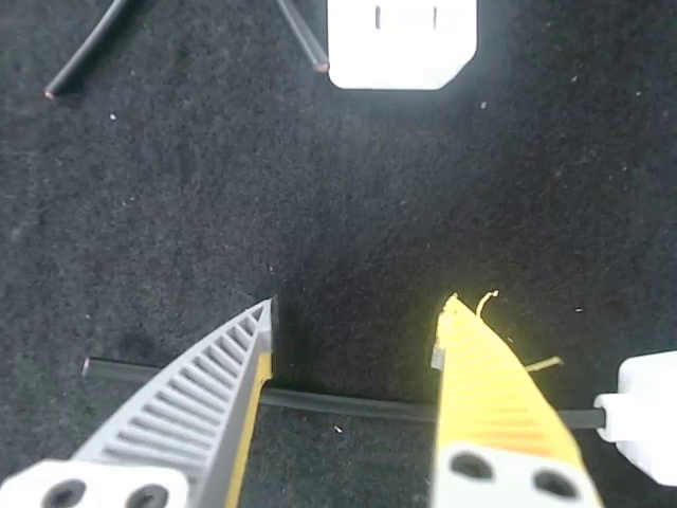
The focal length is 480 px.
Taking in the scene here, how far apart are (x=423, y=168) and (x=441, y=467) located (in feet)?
0.25

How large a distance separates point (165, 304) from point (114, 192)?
0.103ft

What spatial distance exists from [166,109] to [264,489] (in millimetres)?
103

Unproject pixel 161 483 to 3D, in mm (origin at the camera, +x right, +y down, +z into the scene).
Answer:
(-23, 33, 69)

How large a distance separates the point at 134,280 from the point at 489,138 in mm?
99

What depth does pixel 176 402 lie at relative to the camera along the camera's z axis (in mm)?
89

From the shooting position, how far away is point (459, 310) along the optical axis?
0.380ft

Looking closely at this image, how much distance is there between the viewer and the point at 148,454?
0.255 feet

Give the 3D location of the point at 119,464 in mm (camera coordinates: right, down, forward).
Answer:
(-33, 34, 76)

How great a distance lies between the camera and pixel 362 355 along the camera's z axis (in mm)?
128

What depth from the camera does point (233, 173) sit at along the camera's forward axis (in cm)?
12.3

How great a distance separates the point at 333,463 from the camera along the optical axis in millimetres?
130

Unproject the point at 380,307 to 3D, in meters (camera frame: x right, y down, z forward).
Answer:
(0.014, 0.016, 0.127)

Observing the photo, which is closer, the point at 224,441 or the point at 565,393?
the point at 224,441

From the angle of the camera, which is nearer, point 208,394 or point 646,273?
point 208,394

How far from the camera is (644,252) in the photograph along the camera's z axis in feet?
0.42

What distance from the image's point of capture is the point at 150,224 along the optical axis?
12.4cm

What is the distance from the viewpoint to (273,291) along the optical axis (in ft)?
0.41

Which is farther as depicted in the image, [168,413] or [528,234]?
[528,234]

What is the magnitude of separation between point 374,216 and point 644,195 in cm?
7.2

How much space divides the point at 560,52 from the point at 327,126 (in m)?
0.06
